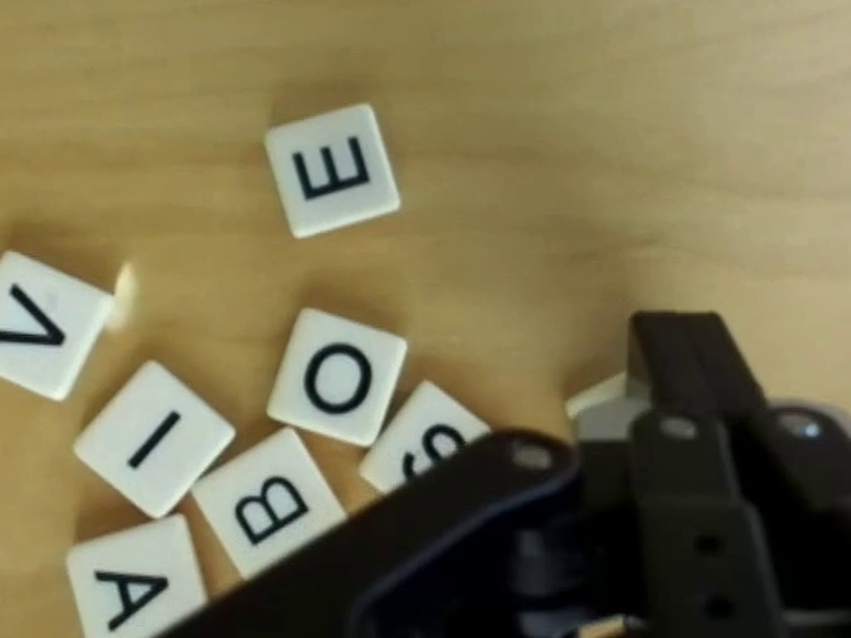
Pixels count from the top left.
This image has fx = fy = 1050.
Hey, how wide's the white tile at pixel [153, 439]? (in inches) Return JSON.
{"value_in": 0.7}

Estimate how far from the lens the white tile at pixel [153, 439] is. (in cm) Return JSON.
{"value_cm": 16.6}

